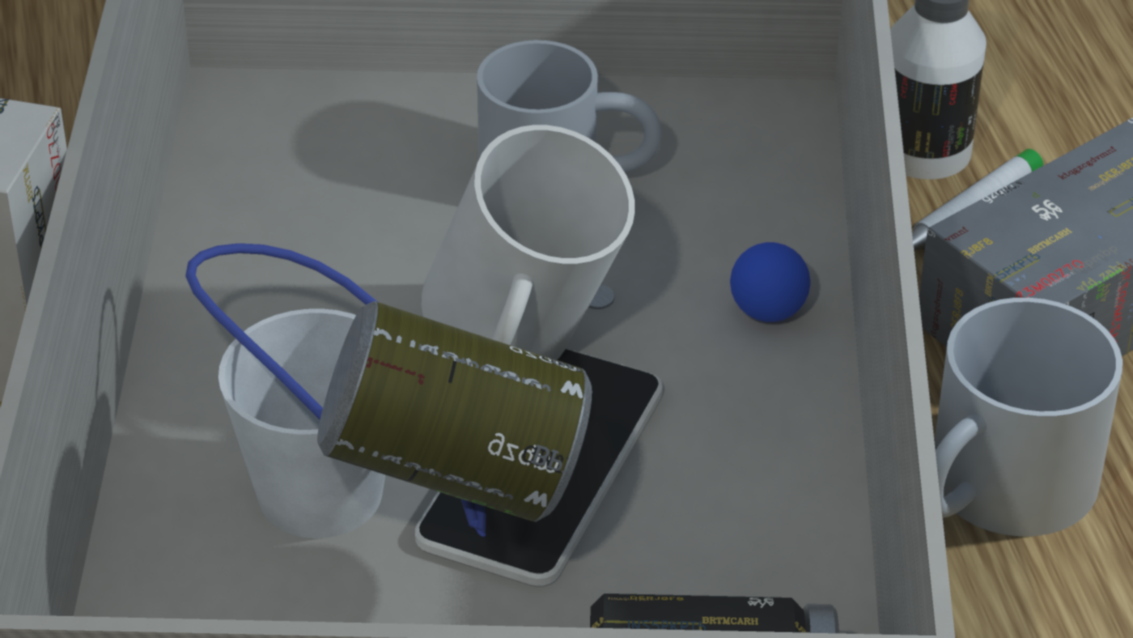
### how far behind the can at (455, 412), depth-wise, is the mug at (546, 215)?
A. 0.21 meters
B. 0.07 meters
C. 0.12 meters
A

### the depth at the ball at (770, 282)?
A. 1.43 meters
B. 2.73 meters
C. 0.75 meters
A

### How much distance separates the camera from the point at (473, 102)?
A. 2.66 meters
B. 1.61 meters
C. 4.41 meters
B

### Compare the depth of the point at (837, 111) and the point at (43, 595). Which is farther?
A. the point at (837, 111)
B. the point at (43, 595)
A

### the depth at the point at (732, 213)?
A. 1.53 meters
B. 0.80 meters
A

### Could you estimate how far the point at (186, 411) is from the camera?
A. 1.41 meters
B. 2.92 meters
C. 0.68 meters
A

